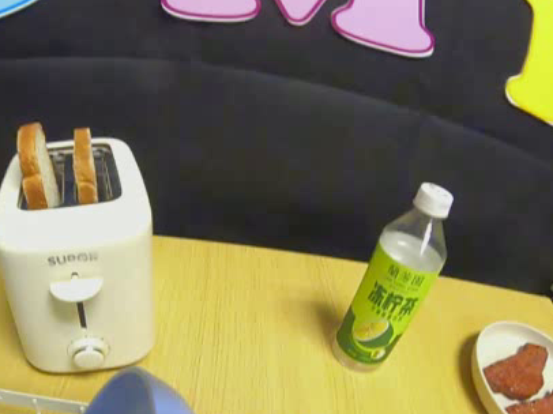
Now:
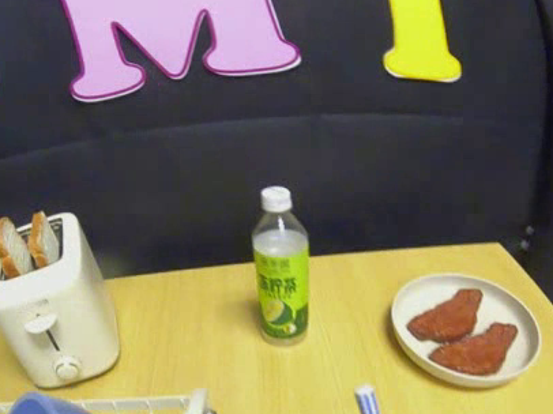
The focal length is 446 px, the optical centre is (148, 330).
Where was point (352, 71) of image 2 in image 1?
[474, 82]
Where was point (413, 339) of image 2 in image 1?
[490, 390]
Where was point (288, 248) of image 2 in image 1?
[421, 262]
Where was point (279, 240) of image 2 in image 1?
[412, 250]
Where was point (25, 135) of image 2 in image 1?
[80, 37]
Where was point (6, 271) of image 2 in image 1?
[28, 198]
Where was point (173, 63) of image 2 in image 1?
[297, 7]
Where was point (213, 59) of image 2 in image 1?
[342, 18]
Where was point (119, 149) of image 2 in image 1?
[196, 81]
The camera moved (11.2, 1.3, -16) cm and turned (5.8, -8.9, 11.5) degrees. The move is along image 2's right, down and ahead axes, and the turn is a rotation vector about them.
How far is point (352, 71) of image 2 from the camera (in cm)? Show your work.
Same point in image 1: (474, 82)
Lens distortion: too large to triangulate
Depth by eye ≈ 52.8 cm
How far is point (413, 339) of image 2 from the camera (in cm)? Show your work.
Same point in image 1: (490, 390)
Lens distortion: too large to triangulate
Depth by eye ≈ 47.0 cm
